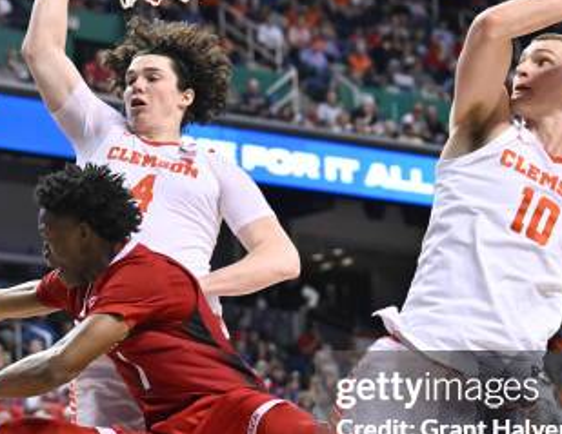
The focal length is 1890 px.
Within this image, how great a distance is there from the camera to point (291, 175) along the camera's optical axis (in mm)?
21112

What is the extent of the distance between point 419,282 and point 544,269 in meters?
0.39

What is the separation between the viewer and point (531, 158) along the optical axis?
600cm

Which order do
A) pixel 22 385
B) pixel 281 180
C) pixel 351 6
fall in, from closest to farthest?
pixel 22 385 < pixel 281 180 < pixel 351 6

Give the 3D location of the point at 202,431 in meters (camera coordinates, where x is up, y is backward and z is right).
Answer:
(-0.65, -5.72, -0.24)

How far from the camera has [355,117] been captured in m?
22.8

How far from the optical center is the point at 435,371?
5.78 meters

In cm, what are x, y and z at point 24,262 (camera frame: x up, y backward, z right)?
(-57, -2383, -324)

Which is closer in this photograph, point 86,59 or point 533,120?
point 533,120

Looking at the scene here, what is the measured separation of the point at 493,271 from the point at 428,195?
16.2m

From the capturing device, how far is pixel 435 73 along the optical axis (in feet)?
85.1

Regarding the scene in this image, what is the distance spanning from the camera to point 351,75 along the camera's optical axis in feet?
80.2

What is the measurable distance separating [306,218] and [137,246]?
2022 cm

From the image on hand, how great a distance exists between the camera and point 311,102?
23.2 m

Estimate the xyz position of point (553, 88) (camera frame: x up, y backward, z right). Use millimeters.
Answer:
(411, -6088, 869)

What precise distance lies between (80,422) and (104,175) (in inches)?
38.3

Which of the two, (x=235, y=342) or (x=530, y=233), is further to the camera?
(x=235, y=342)

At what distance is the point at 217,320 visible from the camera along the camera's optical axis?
20.1 feet

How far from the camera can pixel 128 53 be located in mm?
6934

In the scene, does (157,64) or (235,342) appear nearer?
(157,64)

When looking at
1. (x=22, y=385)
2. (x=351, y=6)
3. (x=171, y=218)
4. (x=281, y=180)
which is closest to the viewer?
(x=22, y=385)

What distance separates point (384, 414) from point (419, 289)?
1.36ft

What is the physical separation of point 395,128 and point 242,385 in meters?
17.0
